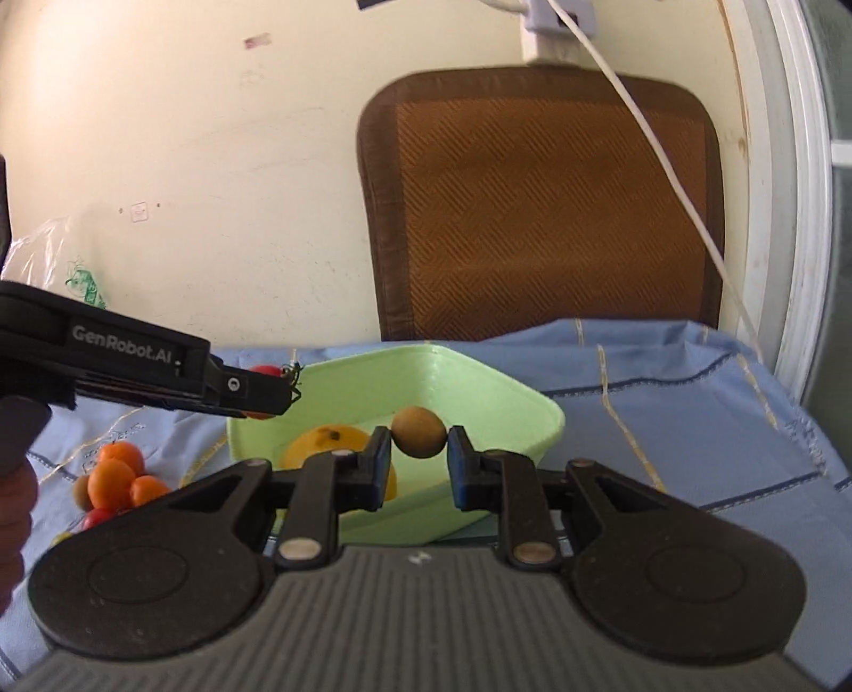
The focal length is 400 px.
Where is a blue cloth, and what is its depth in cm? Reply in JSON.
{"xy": [696, 414], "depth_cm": 26.8}
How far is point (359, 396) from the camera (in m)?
0.315
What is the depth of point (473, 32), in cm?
30.7
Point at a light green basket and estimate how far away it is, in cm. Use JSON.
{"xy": [356, 390], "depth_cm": 31.5}
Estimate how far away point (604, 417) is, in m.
0.289
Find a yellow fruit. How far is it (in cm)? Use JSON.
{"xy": [326, 438], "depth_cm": 18.6}
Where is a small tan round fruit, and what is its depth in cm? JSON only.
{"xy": [418, 431], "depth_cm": 13.9}
